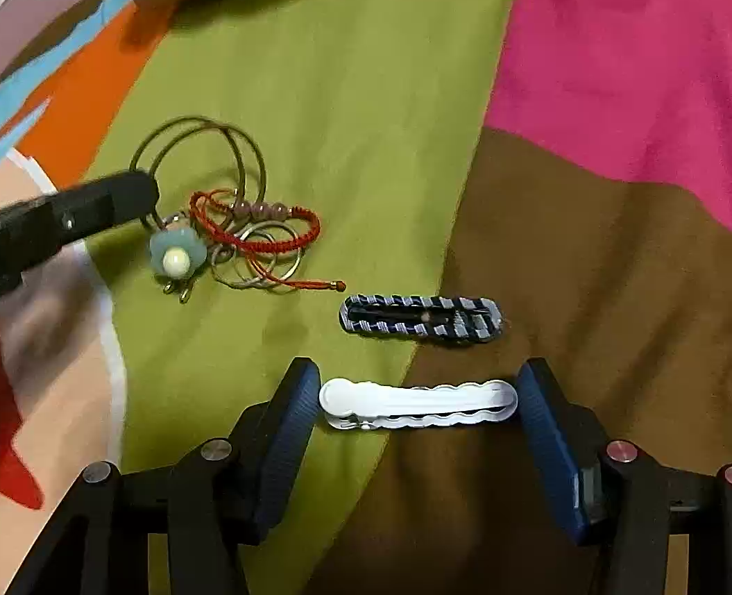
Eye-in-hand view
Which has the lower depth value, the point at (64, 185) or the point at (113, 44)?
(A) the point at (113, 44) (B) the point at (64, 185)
(B) the point at (64, 185)
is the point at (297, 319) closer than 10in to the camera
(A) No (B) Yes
(B) Yes
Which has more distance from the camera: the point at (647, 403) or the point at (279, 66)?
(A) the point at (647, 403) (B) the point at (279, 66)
(B) the point at (279, 66)
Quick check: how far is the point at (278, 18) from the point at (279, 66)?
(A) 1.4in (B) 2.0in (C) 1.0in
(A) 1.4in
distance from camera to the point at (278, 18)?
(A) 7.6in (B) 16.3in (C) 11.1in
(A) 7.6in
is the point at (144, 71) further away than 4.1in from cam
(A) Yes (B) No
(A) Yes
